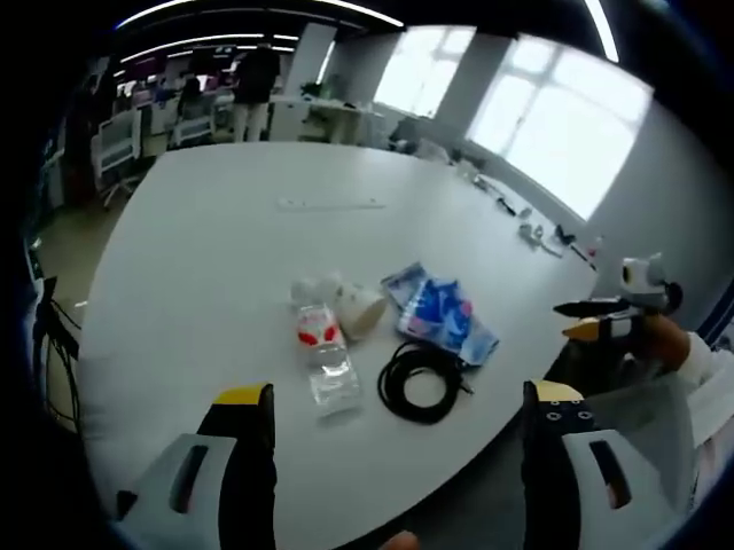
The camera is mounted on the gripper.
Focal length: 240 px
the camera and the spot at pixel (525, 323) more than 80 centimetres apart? no
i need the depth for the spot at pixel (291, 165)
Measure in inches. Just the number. 26.7
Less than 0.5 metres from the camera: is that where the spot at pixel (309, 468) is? yes
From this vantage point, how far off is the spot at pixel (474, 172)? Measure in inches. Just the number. 53.3
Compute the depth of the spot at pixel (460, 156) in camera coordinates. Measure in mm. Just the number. 2239
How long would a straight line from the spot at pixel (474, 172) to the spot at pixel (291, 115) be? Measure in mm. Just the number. 2394
